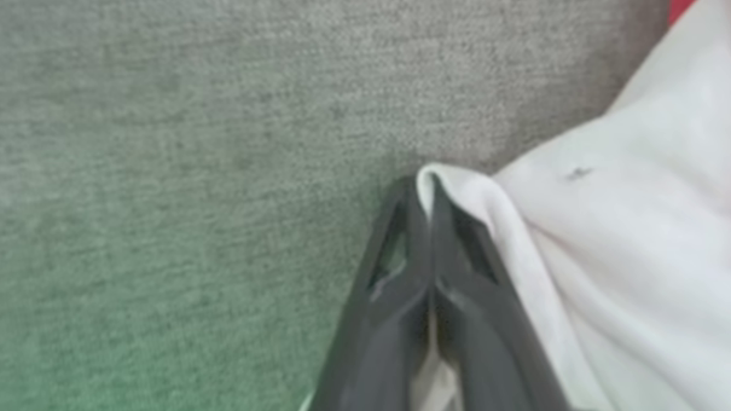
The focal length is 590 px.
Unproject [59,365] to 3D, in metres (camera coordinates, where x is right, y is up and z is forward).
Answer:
(-0.043, -0.022, 0.094)

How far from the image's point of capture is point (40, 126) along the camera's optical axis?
0.091 metres

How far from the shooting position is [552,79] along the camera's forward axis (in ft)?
0.323

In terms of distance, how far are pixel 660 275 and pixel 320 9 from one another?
6.6cm

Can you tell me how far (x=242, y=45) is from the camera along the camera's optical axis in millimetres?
93

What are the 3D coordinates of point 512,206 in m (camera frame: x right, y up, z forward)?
(0.023, 0.000, 0.092)

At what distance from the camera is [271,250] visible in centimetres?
9.6

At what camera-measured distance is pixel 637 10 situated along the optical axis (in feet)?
0.325

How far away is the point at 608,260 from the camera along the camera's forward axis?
0.090m

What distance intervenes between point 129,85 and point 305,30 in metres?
0.027

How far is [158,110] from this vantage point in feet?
0.303

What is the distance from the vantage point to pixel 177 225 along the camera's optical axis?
0.309ft

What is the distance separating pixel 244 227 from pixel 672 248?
0.065 m

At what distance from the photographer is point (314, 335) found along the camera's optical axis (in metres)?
0.098

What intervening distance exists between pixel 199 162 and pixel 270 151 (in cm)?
1.0

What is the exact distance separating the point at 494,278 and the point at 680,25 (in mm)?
53

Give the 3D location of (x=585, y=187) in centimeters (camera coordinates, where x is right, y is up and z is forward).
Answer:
(3.4, 0.3, 9.0)

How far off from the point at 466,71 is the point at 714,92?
0.039 meters
